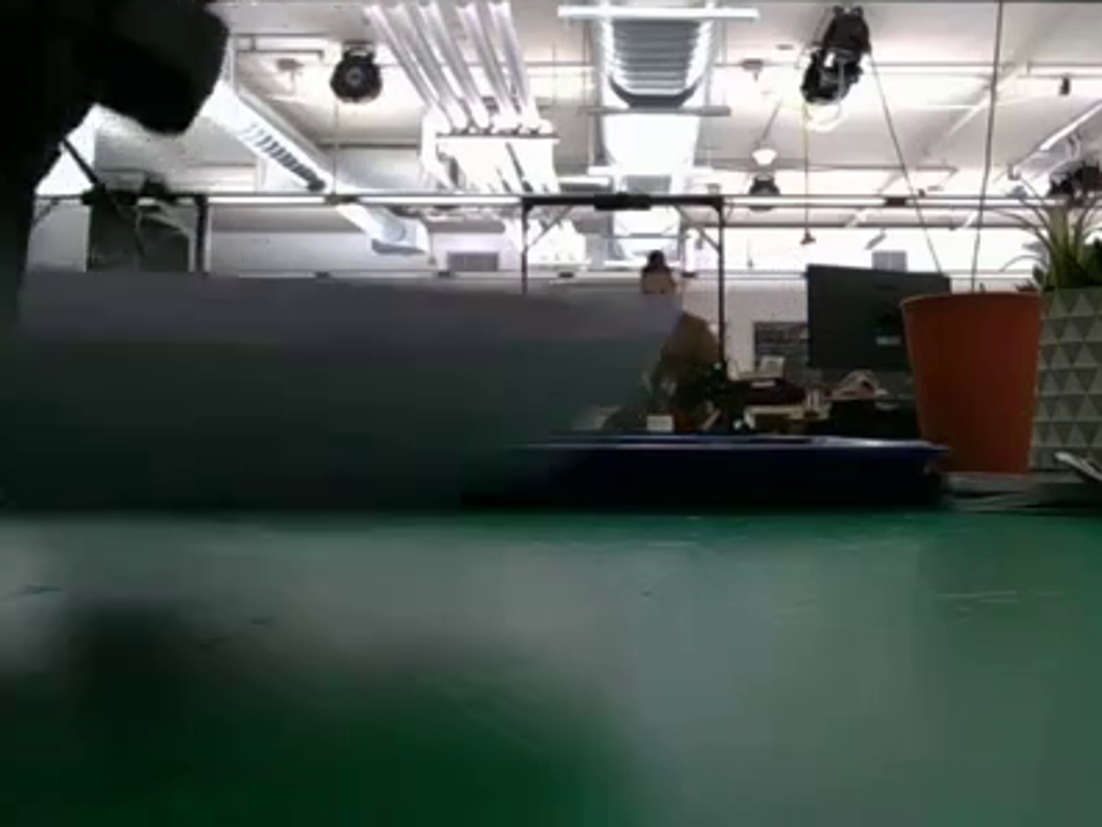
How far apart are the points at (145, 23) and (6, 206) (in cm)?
8.3
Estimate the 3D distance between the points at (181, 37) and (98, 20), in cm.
2.7
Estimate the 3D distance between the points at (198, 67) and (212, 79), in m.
0.007
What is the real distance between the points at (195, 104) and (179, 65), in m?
0.02
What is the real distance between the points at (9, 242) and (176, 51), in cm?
9.1
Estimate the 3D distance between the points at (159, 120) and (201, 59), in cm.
4.5
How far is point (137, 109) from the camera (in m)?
0.35
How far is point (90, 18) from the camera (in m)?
0.30
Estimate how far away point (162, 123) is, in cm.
36.1
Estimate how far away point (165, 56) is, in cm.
32.8
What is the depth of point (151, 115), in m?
0.36
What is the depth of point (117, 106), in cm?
35.2
